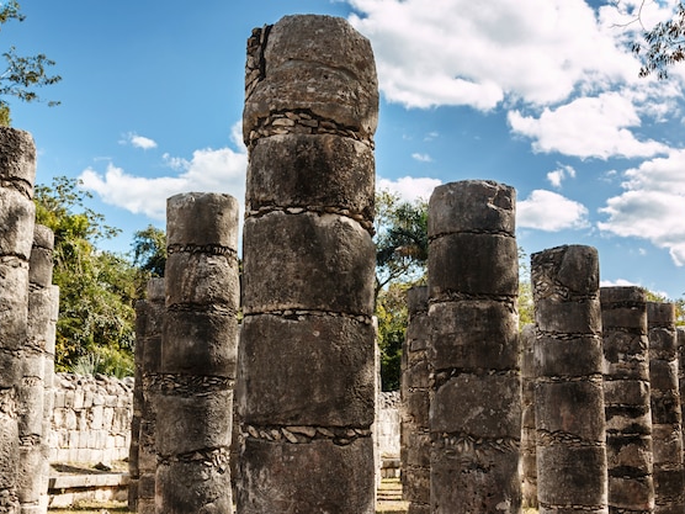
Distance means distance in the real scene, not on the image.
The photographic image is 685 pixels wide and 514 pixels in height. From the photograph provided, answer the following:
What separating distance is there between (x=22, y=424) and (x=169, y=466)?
233 cm

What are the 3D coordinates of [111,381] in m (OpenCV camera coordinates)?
(-5.98, 3.22, 21.20)

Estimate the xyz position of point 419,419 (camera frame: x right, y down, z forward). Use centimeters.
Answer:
(129, 272, 1372)

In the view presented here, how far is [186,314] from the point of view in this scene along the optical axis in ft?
34.4

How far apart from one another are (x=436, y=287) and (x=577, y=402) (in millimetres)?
2763

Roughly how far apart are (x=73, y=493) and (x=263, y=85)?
12.5 meters

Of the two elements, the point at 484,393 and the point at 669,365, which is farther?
the point at 669,365

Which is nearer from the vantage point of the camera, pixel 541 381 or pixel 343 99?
pixel 343 99

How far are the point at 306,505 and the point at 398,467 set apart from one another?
21.2m

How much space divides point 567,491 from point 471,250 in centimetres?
358

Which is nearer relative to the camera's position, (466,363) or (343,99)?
(343,99)

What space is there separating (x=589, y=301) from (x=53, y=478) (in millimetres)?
10515

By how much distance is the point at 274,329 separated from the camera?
18.6ft

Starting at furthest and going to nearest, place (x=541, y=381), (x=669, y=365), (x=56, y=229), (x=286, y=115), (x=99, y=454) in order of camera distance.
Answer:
(x=56, y=229)
(x=99, y=454)
(x=669, y=365)
(x=541, y=381)
(x=286, y=115)

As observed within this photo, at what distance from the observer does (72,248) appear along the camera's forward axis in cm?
2765

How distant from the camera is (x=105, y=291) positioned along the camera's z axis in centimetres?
2796

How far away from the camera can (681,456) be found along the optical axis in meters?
15.0

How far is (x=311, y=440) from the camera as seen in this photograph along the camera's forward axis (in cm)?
554

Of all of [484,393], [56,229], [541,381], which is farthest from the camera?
[56,229]

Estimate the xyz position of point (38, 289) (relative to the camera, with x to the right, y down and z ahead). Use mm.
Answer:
(-4370, 461, 11766)

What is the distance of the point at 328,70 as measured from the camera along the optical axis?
19.9ft

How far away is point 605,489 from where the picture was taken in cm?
1069

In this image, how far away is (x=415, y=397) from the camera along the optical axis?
1403 cm
